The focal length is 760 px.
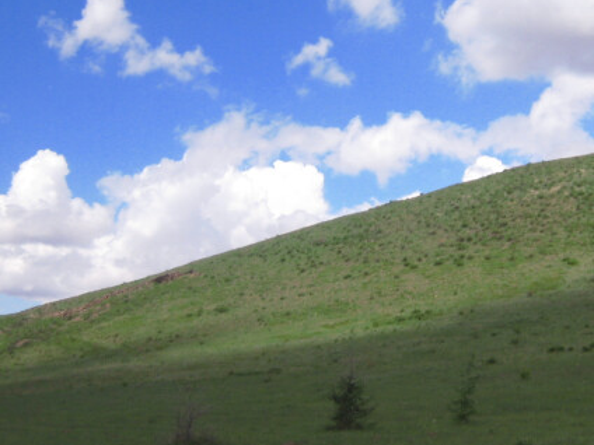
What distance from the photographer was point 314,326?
64365 millimetres

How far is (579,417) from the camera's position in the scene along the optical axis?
2824cm

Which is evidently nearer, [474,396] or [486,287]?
[474,396]

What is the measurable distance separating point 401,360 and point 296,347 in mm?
11663

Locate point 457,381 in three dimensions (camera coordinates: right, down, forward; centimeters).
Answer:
(853, 839, 3957)

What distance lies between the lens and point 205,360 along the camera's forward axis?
5919 centimetres

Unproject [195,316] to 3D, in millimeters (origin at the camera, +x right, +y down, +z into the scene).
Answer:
(-9958, 9609, 78873)

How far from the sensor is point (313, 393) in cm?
4093

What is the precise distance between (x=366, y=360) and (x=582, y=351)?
546 inches

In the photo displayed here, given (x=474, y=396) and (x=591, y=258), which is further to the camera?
(x=591, y=258)

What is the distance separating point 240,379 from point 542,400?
21.7m

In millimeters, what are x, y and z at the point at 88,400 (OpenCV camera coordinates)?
(-12390, 10850, 48138)

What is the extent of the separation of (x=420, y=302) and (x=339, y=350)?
1397 cm

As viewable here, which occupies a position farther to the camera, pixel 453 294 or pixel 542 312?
pixel 453 294

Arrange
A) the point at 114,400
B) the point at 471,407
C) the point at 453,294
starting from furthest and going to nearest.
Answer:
the point at 453,294 → the point at 114,400 → the point at 471,407

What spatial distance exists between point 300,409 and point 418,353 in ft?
44.3

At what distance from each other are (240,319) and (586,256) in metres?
33.0

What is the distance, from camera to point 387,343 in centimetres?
5303

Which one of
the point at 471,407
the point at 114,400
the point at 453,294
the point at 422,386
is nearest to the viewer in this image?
the point at 471,407

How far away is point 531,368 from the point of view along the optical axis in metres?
39.7

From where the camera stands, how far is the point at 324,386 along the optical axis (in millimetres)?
42305

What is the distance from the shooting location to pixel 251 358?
56012mm

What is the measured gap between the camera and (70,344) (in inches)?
3110
